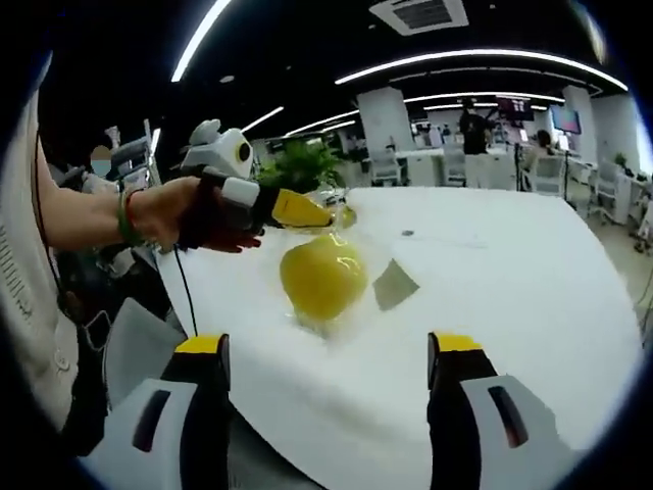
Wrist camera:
Input: How far off is the surface at (458, 172) from whoever took this picture in meters? Number only.
Output: 2.52
Input: For this image, is the camera closer to the rounded yellow silicone block @ (322, 275) or not, when compared with the surface at (420, 138)?
Output: Yes.
Input: What distance is the surface at (397, 407) from the camera at in meters? Number only.
Output: 0.19
Input: Quick check: how far is the rounded yellow silicone block @ (322, 275) from the surface at (458, 172) in meters? Number only.
Output: 3.15
Input: Is the surface at (385, 126) farther from the camera than the surface at (245, 363)?
Output: Yes.
Input: Please report the distance between the lens and the surface at (348, 123). Answer in meters. Number only.
Output: 4.83
Input: Compute the norm of the vector from the surface at (385, 126) to the surface at (245, 363). Answer in meters. Number only.
Output: 5.57
